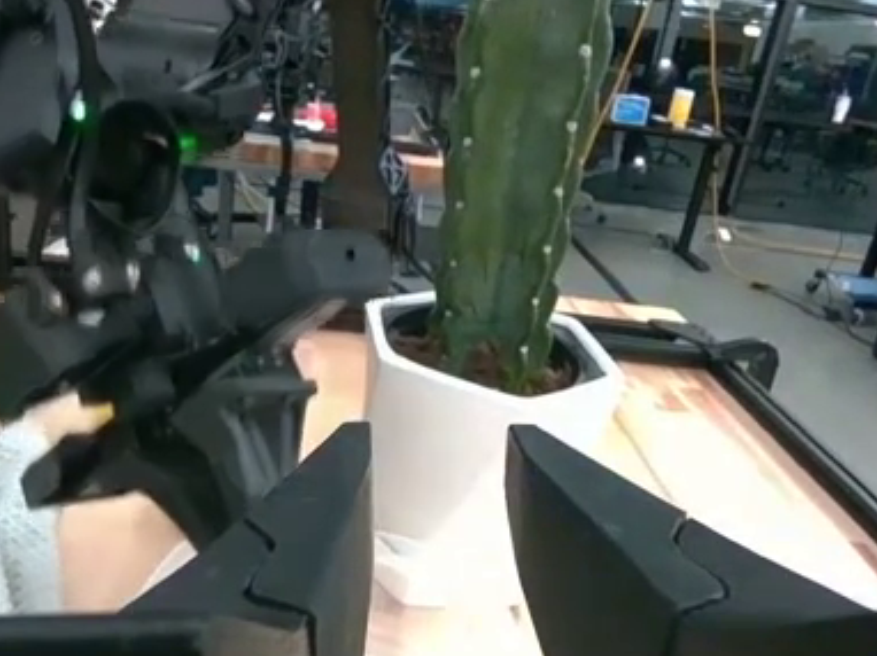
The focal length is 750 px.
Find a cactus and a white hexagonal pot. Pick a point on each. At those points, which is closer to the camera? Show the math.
Cactus: pixel (536, 42), depth ≈ 32.4 cm
White hexagonal pot: pixel (439, 418), depth ≈ 36.3 cm
Compare the depths: 32.4 < 36.3
Closer to the camera: cactus
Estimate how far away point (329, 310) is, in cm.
28.1
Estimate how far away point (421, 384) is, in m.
0.358
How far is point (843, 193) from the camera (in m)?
4.760
